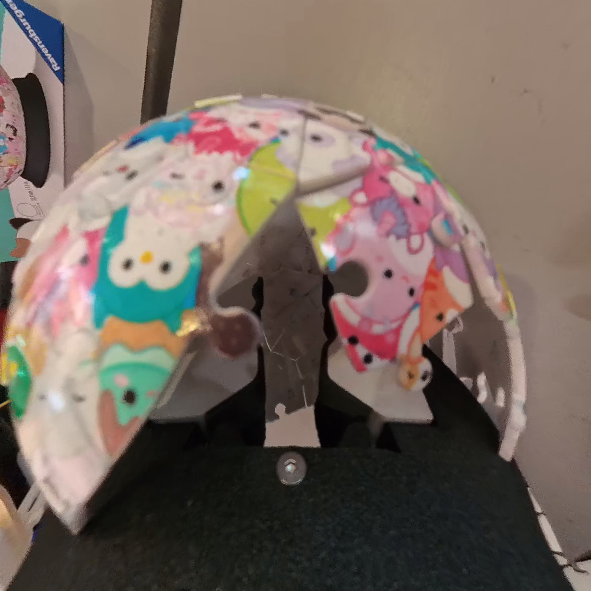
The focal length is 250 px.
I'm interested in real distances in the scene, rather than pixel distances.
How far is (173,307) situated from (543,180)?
0.481 ft

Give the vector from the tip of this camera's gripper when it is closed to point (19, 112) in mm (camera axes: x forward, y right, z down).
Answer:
(41, -204, -126)

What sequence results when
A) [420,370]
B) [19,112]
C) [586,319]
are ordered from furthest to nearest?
[19,112] > [586,319] > [420,370]

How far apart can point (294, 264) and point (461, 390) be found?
96 millimetres

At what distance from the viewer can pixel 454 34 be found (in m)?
0.102

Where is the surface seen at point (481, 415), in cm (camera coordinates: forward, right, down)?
(6.2, 4.6, 3.0)

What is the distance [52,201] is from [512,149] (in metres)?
0.340

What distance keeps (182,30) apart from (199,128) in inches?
7.02

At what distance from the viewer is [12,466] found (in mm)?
661

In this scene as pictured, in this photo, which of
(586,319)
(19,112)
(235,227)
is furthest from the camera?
(19,112)

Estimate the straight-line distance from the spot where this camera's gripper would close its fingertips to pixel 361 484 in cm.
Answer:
10.7

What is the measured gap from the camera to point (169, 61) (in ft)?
0.511

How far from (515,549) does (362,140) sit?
7.3cm

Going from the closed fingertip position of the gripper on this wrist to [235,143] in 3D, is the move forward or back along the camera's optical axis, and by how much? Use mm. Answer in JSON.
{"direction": "back", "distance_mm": 107}

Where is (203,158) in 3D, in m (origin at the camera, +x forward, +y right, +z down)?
(0.035, -0.013, -0.019)

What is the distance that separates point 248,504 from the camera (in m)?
0.044

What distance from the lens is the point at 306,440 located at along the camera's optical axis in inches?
7.64

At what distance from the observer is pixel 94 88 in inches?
7.31

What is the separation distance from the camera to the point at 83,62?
183 millimetres

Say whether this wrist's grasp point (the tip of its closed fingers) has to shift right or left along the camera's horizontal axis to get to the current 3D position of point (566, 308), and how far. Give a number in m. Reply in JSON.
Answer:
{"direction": "right", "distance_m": 0.122}

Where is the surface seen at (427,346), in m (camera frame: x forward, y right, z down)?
(0.082, 0.043, 0.017)

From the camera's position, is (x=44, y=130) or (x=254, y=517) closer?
(x=254, y=517)

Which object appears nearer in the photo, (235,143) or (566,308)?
(235,143)

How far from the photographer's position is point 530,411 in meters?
0.127

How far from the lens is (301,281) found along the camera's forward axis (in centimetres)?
14.0

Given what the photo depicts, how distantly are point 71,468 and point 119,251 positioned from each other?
26 mm

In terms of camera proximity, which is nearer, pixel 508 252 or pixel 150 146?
pixel 150 146
